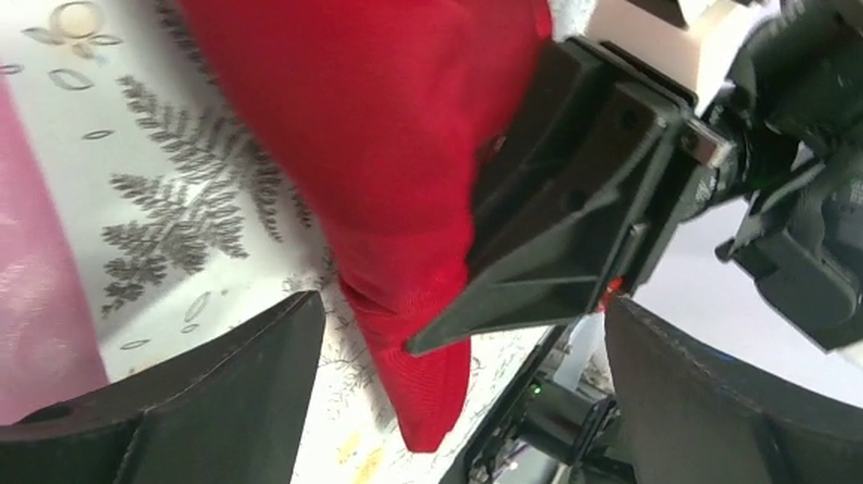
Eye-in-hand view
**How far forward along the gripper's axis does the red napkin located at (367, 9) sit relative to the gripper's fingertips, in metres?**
0.027 m more.

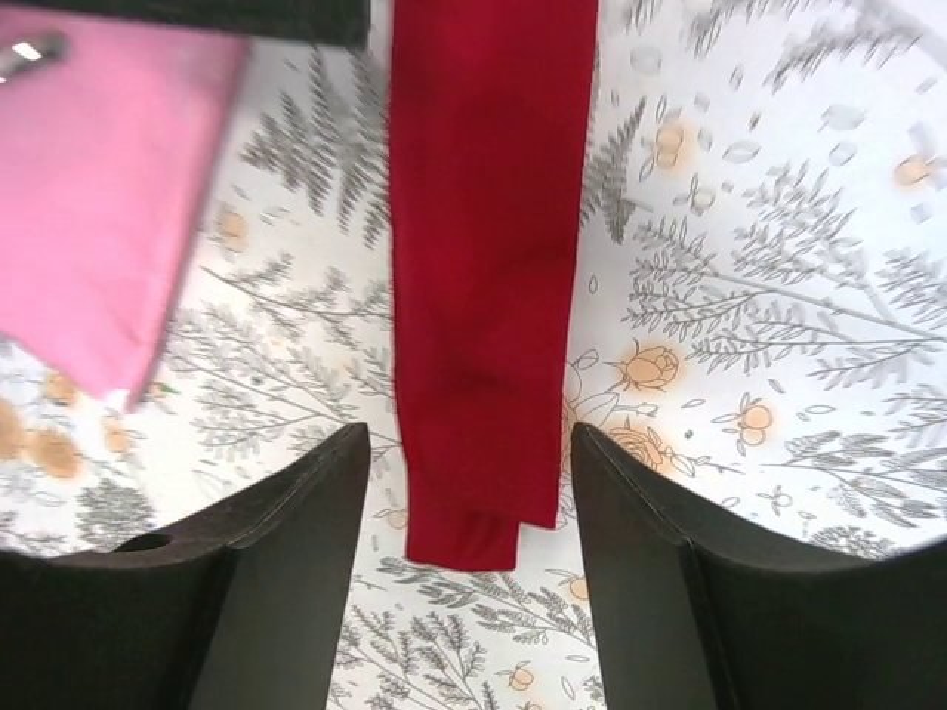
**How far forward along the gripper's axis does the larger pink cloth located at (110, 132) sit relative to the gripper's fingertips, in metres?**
0.147 m more.

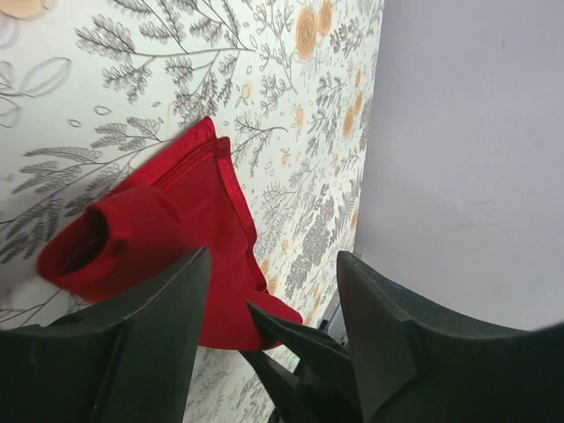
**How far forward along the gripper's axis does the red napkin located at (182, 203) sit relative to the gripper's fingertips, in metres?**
0.046 m more.

